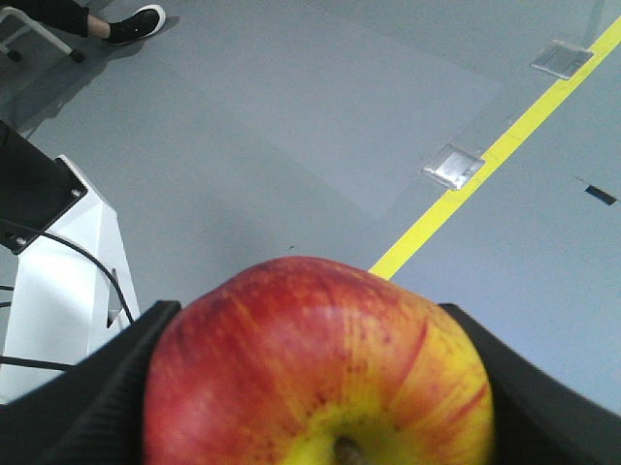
**How far are the spot at (440, 182) and the spot at (233, 438) from each other, in m?**
1.25m

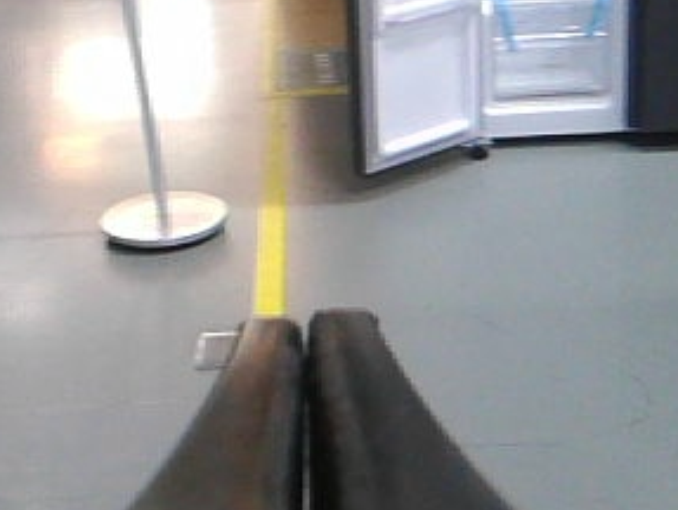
**How far are the spot at (133, 393) and the spot at (530, 81) from each other, in m?**
1.41m

